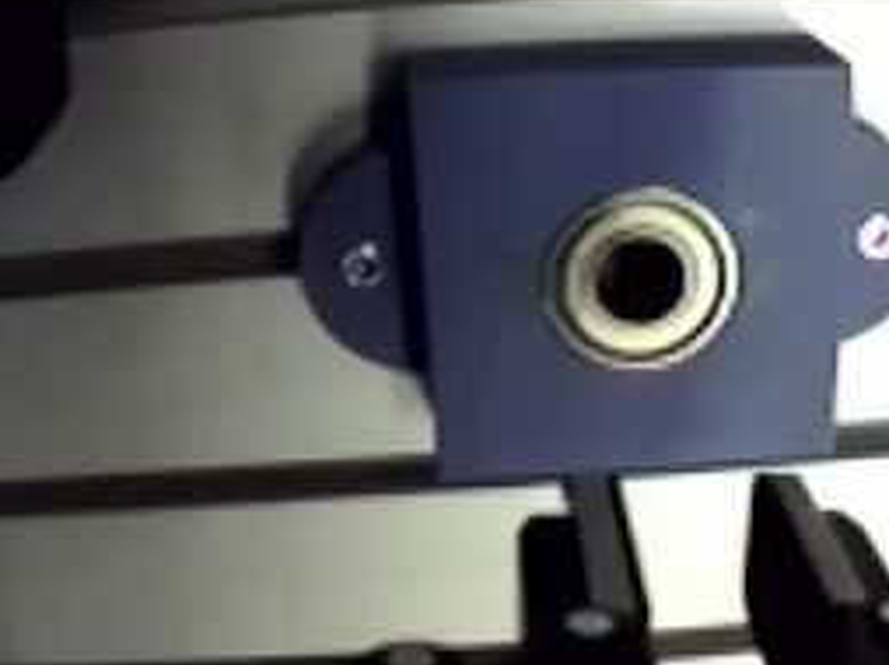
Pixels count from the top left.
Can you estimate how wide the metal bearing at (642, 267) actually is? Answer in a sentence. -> The estimated width of the metal bearing at (642, 267) is 3.2 cm.
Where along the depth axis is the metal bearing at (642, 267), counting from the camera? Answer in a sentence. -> Along the camera's viewing axis, the metal bearing at (642, 267) is 23.1 cm out.
